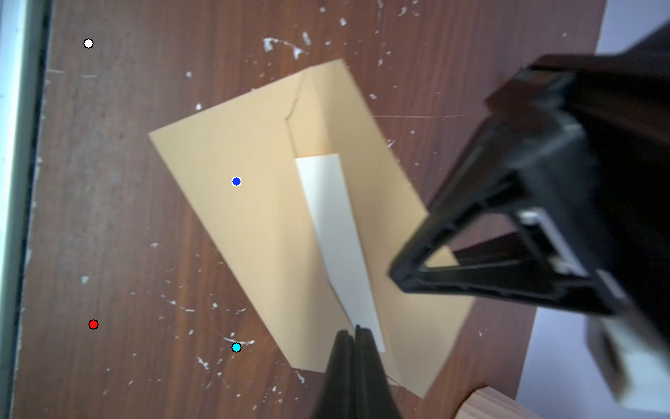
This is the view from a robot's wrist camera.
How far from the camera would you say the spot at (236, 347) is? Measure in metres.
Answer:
0.22
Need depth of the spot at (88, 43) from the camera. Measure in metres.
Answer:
0.14
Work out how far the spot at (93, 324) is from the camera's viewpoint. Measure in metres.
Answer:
0.16
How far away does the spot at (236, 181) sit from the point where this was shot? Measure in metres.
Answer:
0.19
